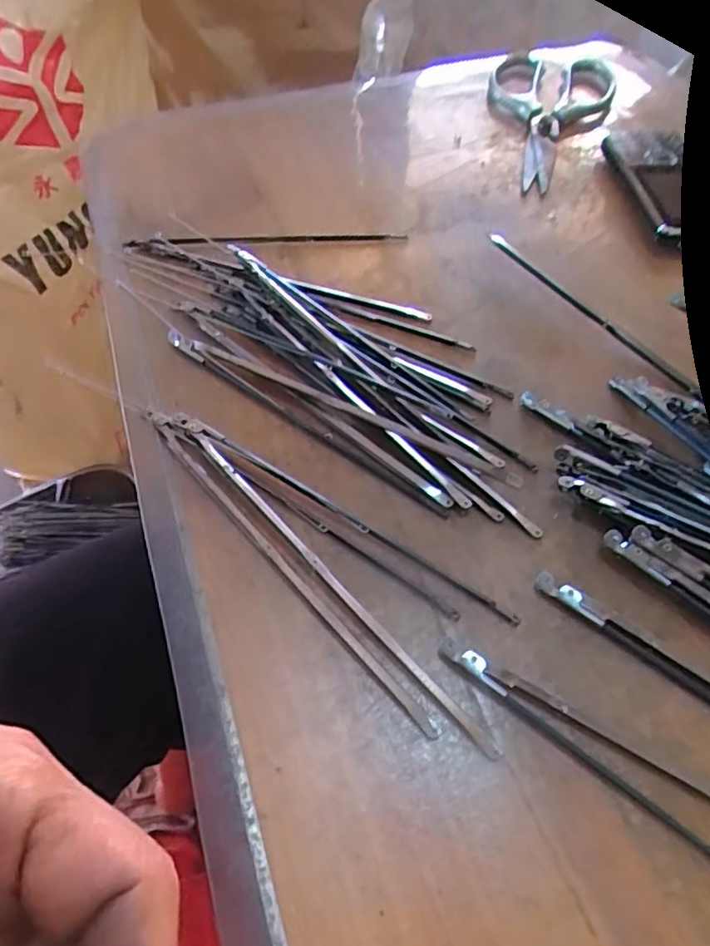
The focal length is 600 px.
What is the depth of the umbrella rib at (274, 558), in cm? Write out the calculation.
Edge pixels: (152, 413), (433, 740)
True span across the view ≈ 17.3 cm
Apparent span = sqrt((433 - 152)^2 + (740 - 413)^2) = 431 px
Depth = focal length * true span / apparent span = 600 * 17.3 / 431 = 24.1 cm
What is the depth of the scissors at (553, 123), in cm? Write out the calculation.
Edge pixels: (522, 51), (522, 196)
True span across the view ≈ 10.9 cm
Apparent span = 196 - 51 = 145 px
Depth = focal length * true span / apparent span = 600 * 10.9 / 145 = 45.1 cm
